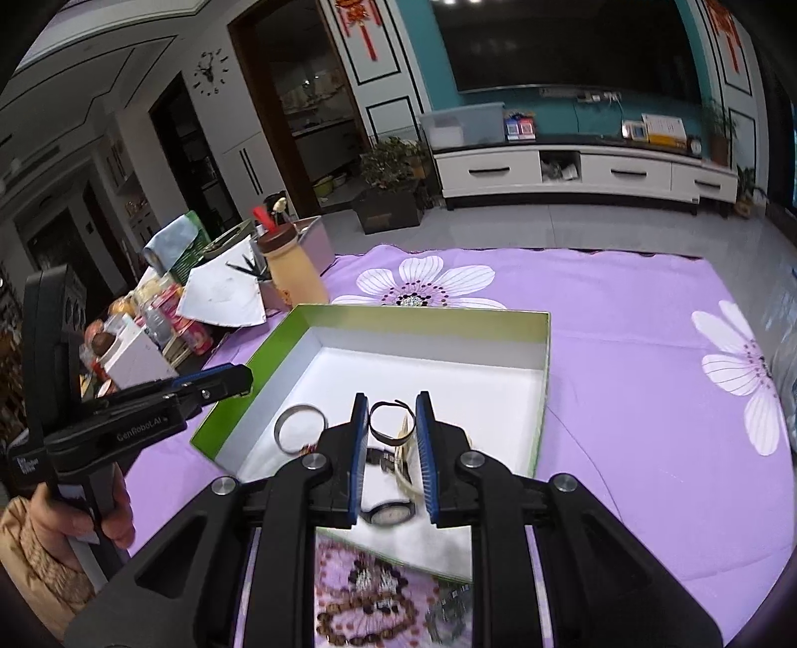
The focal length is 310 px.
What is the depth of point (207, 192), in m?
3.253
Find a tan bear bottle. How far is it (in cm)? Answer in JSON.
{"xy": [294, 272], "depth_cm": 42.6}
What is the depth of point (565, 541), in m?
0.045
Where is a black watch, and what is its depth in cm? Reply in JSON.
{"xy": [391, 511], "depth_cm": 18.9}
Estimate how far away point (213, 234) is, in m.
3.407
